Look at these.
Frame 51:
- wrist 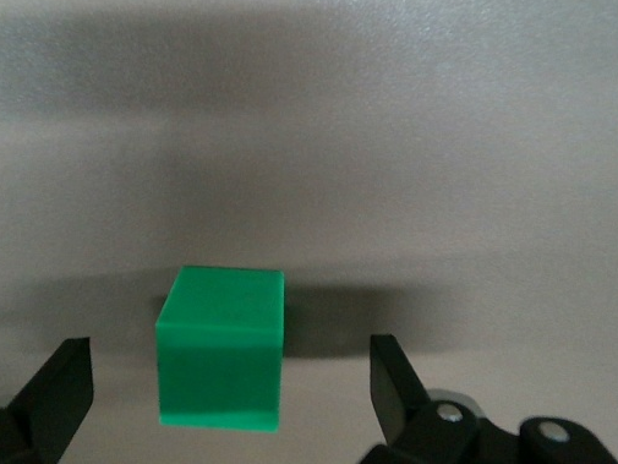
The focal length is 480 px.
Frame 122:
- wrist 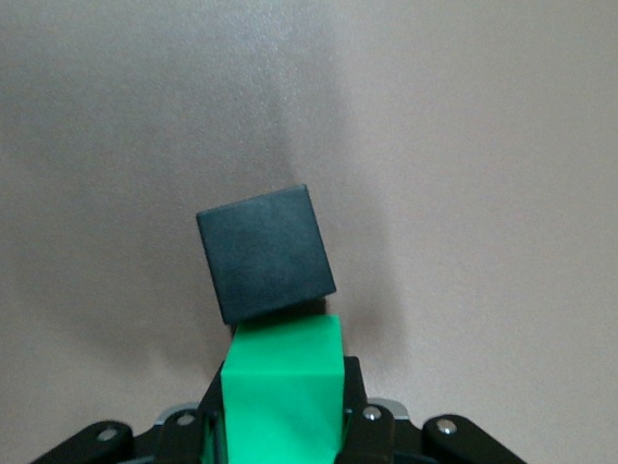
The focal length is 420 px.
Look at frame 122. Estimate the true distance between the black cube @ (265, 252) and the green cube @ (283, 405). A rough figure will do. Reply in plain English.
Around 45 millimetres, point to point.
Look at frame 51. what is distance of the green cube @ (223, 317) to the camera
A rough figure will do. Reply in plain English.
Depth: 134 millimetres.
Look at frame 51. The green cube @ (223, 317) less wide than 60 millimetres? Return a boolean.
true
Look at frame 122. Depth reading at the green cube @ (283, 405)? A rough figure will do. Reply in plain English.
Roughly 122 millimetres.
